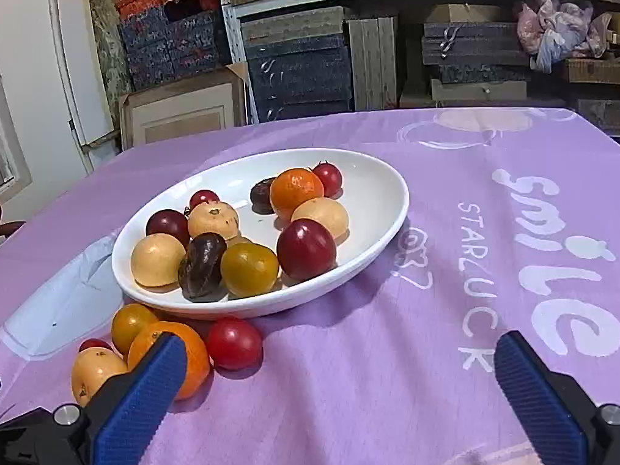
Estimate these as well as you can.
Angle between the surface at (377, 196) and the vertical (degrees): 55
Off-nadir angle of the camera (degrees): 59
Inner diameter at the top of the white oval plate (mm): 250
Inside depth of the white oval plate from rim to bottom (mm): 32
